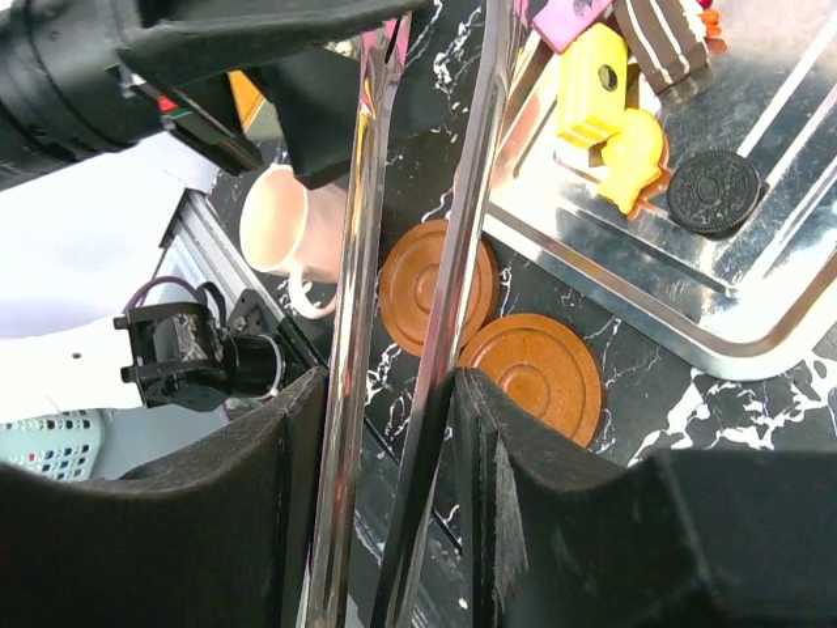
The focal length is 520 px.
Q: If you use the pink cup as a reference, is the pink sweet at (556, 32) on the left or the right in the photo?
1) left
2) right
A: 2) right
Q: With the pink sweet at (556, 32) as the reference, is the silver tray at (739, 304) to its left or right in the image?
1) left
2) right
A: 2) right
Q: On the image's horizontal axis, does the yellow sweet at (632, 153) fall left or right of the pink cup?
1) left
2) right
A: 2) right
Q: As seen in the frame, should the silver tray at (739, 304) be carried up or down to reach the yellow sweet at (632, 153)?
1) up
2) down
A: 1) up
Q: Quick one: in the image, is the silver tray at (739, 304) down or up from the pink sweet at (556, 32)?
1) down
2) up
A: 1) down
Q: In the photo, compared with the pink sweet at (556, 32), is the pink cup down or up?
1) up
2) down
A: 2) down
